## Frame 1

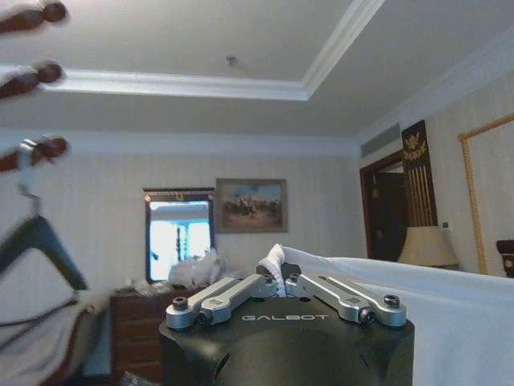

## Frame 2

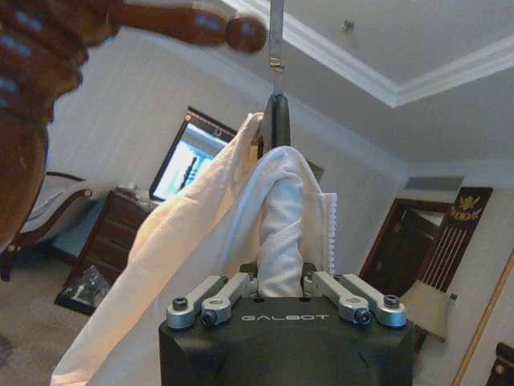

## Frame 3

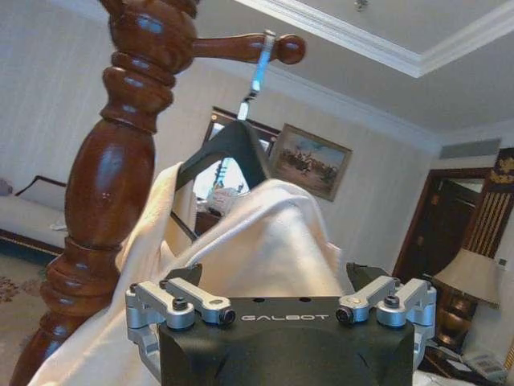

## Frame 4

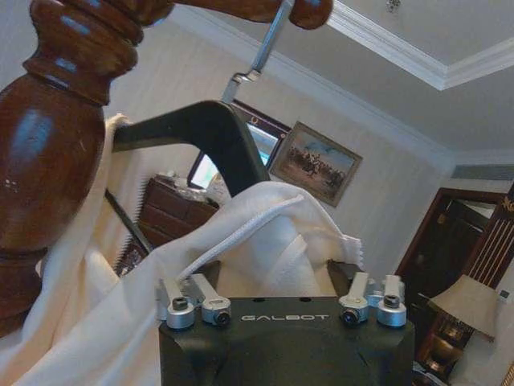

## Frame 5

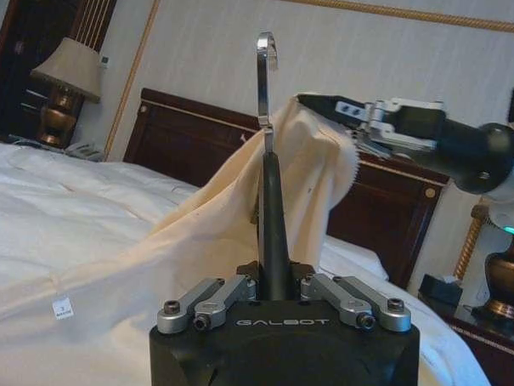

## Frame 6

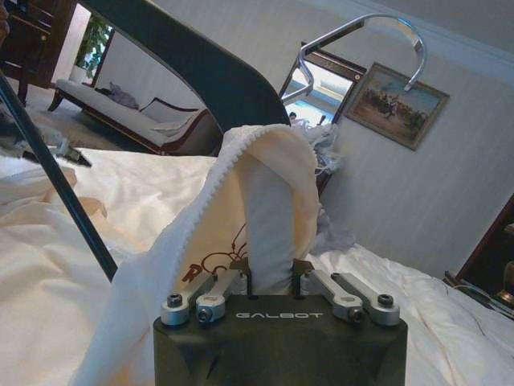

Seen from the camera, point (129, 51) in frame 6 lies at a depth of 4.02m.
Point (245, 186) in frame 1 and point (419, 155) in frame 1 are 1.80m apart.
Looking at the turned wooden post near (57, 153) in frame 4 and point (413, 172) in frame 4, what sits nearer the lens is the turned wooden post near (57, 153) in frame 4.
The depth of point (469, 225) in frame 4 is 3.14m.
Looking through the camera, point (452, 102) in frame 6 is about 3.08m away.
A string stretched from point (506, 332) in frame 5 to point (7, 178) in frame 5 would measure 1.71m.
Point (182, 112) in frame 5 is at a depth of 2.17m.
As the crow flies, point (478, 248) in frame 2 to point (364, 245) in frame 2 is 1.34m.
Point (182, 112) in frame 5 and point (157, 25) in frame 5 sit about 0.74m from each other.
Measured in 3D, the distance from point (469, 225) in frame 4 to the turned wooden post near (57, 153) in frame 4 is 3.70m.
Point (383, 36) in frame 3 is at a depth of 2.36m.
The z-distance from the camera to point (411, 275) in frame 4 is 3.41m.
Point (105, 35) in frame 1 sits 2.02m from the camera.
